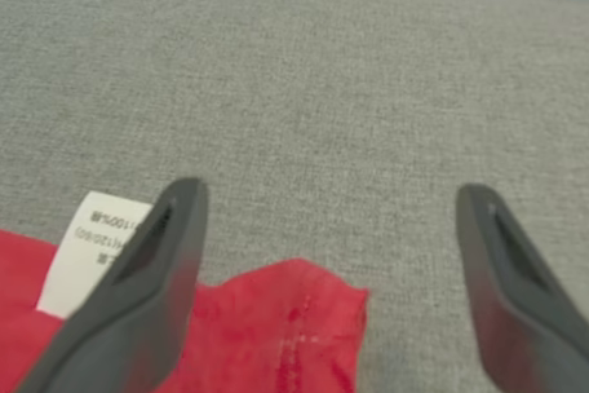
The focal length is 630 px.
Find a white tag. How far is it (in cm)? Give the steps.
Position in the image: (109, 215)
Edge pixels: (43, 311), (121, 197)
Span in the image = √((121 − 43)² + (311 − 197)²) = 138 px
Actual span ≈ 3.5 cm
Distance from the camera = focal length × actual span / span in the image = 630 × 3.5 / 138 = 16.0 cm
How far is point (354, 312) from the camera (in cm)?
13.4
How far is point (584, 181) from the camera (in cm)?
19.4
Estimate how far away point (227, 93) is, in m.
0.212
